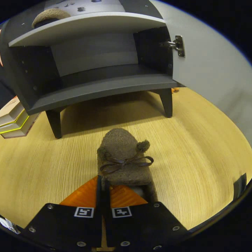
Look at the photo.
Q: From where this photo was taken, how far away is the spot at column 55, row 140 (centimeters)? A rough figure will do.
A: 26 centimeters.
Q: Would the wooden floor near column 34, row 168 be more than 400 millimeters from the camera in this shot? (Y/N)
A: N.
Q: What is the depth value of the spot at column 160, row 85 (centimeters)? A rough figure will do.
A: 21 centimeters.
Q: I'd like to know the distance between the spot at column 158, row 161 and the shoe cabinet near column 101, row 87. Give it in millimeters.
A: 196 millimeters.
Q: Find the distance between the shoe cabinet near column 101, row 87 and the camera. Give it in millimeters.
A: 207 millimeters.
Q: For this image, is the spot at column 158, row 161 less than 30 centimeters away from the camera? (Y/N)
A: Y.
